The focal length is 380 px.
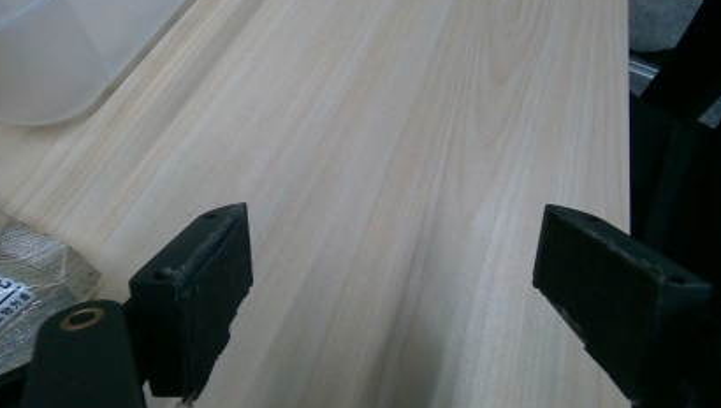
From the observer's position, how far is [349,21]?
20.1 centimetres

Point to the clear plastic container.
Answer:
[48, 51]

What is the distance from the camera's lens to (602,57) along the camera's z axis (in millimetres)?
215

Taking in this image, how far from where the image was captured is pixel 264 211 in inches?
5.78

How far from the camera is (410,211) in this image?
0.155m

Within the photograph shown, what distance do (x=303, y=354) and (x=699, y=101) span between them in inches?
17.63

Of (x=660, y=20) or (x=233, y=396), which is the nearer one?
(x=233, y=396)

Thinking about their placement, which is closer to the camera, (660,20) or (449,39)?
(449,39)

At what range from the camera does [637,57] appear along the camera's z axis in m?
1.320

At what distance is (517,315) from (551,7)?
0.192 meters

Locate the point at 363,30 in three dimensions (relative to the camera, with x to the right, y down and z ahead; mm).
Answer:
(1, -91, 199)

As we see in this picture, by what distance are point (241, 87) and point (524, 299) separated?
0.149 meters

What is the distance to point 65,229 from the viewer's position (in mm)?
134

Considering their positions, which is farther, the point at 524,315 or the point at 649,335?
the point at 524,315

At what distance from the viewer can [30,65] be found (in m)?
0.119

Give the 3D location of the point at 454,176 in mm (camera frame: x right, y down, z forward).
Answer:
(41, -12, 165)

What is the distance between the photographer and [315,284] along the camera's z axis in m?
0.137

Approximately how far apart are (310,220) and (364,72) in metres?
0.083
